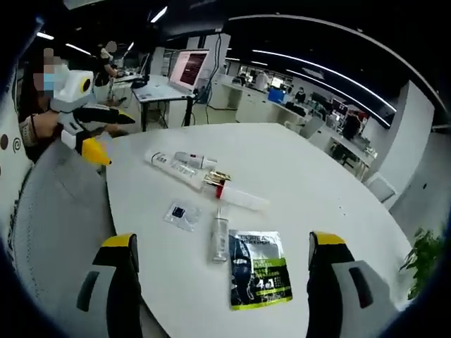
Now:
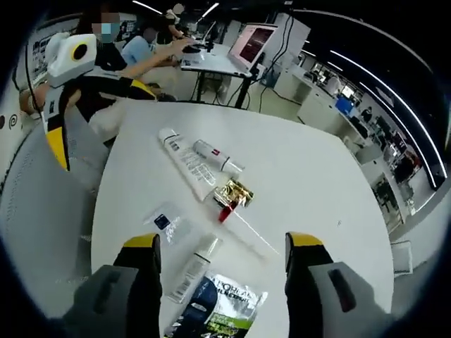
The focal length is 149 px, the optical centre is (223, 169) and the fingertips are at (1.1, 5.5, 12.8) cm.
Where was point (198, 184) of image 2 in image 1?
[191, 180]
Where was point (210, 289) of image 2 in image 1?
[239, 243]
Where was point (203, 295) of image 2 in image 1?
[237, 250]
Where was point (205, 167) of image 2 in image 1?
[190, 167]
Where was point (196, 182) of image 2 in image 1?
[190, 179]
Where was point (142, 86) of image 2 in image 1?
[127, 115]
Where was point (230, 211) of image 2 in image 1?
[222, 187]
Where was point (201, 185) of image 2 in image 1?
[194, 179]
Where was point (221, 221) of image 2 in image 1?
[218, 197]
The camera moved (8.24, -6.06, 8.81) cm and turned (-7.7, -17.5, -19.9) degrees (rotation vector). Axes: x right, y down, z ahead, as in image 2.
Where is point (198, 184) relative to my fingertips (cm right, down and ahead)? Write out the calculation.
In image 1: (191, 180)
Lens distortion: small
Without the rotation = (191, 180) rotated by (7.7, 17.5, 19.9) degrees = (238, 157)
Shift in x = 238 - 198 = 40 px
Pixels from centre = 238 - 223 = 15 px
Depth = (focal length · move right - pixels from centre · move ahead) / shift = (149 · 8.24 - 15 · 8.81) / 40 = (1227.76 - 132.15) / 40 = 1095.61 / 40 = 27.4 cm
Right of the camera ≈ -4.7 cm
Down from the camera ≈ 2.9 cm
Offset = (right, down, depth) - fingertips = (-4.7, 2.9, 27.4) - (1.1, 5.5, 12.8) = (-5.8, -2.6, 14.6) cm
Between the fingers? no
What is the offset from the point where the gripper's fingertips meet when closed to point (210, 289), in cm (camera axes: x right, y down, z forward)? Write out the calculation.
In image 1: (239, 243)
Lens distortion: too large to triangulate
Estimated depth ≈ 16.9 cm
Right of the camera ≈ -2.0 cm
Down from the camera ≈ 18.0 cm
Offset = (right, down, depth) - fingertips = (-2.0, 18.0, 16.9) - (1.1, 5.5, 12.8) = (-3.1, 12.5, 4.1) cm
Between the fingers? no
